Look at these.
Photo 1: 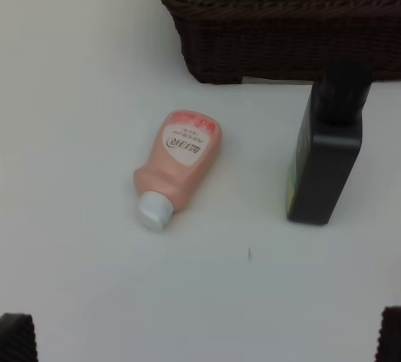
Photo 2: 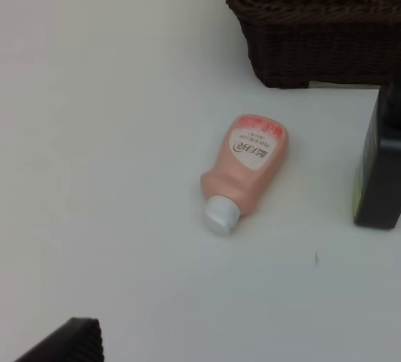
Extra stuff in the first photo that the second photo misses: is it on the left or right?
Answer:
right
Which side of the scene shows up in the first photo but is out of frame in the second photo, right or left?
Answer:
right
